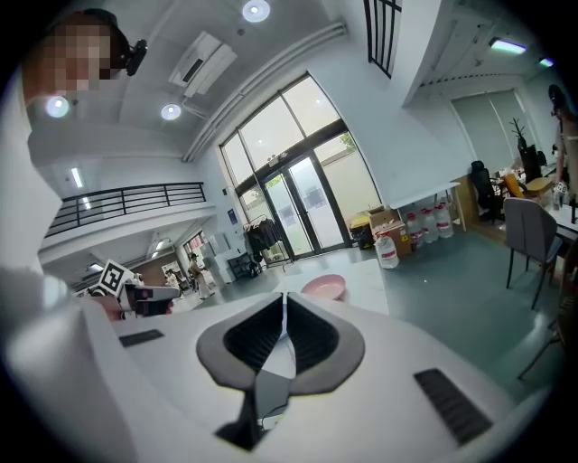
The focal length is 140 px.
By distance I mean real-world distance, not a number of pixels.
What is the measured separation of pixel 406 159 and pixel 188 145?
21.603 ft

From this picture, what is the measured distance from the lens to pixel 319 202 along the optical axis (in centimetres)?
321.4

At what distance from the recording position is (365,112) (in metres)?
2.009

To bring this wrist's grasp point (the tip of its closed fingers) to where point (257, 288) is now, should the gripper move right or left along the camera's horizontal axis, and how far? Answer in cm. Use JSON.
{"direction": "left", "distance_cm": 69.1}

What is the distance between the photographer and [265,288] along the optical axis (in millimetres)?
2913

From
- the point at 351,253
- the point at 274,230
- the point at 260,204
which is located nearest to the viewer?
the point at 351,253

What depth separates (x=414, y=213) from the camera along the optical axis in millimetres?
1751

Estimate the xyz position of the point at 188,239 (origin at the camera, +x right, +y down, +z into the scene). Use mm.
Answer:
(-5208, 545, 6293)

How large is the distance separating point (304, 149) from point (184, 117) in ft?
13.077

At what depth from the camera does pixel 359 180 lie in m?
2.669

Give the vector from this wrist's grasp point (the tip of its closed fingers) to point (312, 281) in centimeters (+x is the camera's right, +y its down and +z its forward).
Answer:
(16.1, 26.3, 67.3)

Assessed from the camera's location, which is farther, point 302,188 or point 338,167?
point 302,188

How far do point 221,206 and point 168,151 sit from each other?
9.107 feet

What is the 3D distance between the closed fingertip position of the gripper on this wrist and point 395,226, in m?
2.308

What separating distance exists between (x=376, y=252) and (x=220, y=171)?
4.873 metres

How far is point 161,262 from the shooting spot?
575.0 cm

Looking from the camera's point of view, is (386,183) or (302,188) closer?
(386,183)

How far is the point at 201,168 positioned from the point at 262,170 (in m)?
2.801

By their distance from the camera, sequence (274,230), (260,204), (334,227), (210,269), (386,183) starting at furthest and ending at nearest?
(210,269), (260,204), (274,230), (334,227), (386,183)

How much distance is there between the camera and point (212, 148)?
4058 millimetres

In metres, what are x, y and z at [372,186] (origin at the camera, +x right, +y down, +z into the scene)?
(1.816, -0.896, 2.570)

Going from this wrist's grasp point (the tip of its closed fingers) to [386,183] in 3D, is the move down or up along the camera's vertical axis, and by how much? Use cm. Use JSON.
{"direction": "up", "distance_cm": 92.3}

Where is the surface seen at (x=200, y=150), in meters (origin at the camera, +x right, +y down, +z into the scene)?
(-3.106, -2.793, 4.006)

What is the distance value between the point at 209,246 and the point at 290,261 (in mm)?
2979

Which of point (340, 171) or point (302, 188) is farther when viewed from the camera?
point (302, 188)

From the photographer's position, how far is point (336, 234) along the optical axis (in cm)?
320.6

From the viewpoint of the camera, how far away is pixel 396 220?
6.372ft
